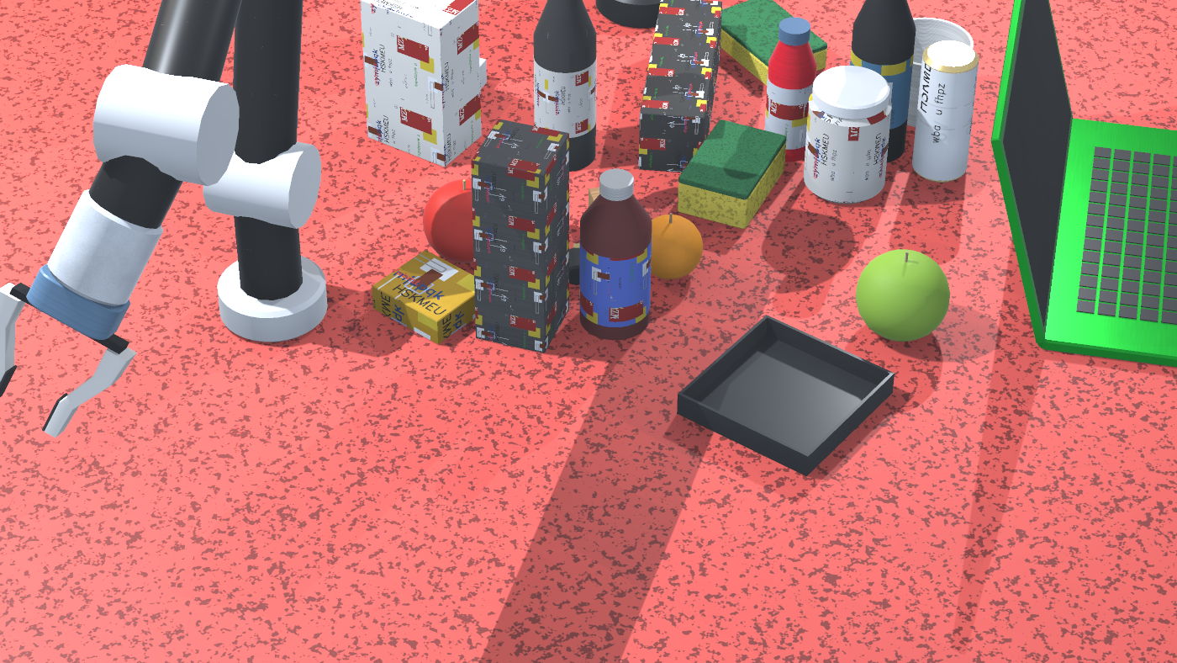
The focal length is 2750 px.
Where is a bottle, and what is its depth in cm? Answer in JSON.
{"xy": [615, 261], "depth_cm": 242.2}
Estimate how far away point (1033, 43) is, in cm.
254.6
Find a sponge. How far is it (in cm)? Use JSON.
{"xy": [731, 173], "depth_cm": 260.8}
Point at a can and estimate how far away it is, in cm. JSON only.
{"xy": [945, 111], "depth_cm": 261.2}
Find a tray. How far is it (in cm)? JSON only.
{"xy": [785, 395], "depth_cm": 241.6}
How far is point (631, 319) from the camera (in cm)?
246.8
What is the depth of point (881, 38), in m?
2.604
